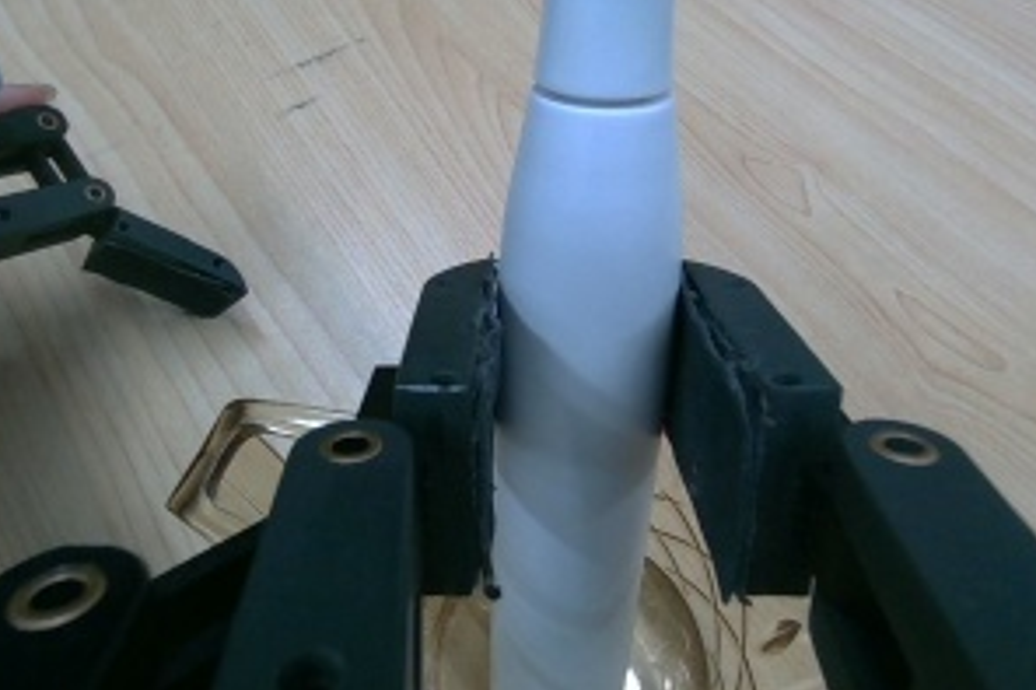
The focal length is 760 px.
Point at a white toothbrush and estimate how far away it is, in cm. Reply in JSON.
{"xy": [586, 260], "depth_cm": 8.6}
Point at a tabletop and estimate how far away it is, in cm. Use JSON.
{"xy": [901, 173], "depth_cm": 26.6}
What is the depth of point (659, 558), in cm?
19.2
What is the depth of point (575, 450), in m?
0.09
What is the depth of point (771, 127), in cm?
27.8
